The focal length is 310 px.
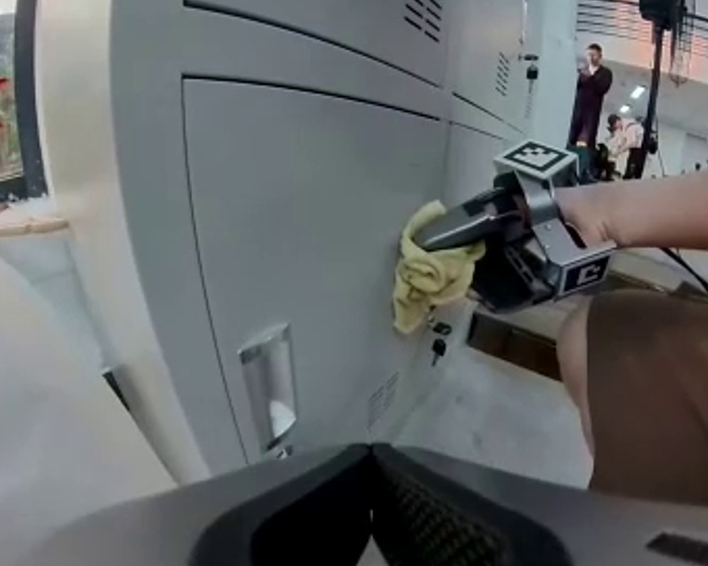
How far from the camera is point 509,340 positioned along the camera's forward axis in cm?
70.8

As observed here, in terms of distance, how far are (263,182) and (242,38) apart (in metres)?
0.073

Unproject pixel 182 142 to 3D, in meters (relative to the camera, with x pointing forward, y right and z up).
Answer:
(0.122, -0.075, 0.062)

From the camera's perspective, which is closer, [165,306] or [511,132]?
[165,306]

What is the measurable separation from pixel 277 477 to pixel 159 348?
103 mm

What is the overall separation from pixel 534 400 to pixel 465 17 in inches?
26.84

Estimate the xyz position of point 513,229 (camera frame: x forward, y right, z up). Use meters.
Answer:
(0.286, 0.156, 0.053)

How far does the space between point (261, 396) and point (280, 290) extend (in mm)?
80

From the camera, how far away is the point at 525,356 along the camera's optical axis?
700mm

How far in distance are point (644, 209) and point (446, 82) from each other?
229 millimetres

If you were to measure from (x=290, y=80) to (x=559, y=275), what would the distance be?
24.8 cm

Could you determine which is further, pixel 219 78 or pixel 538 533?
pixel 219 78

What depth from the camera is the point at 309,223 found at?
0.202 m

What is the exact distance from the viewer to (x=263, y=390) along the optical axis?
0.213m

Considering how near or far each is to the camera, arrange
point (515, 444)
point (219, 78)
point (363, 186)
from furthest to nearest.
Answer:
point (515, 444)
point (363, 186)
point (219, 78)

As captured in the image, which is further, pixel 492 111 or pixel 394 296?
pixel 492 111

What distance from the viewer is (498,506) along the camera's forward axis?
0.059 metres

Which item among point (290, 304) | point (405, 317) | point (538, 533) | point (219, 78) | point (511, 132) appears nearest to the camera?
point (538, 533)

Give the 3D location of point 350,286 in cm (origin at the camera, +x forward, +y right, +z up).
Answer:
(26.4, -0.3, -0.3)

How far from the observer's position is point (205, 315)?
0.159 m

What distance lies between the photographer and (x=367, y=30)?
184mm

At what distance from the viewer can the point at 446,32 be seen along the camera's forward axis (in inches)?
10.35

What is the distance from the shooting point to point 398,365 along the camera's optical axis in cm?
41.3
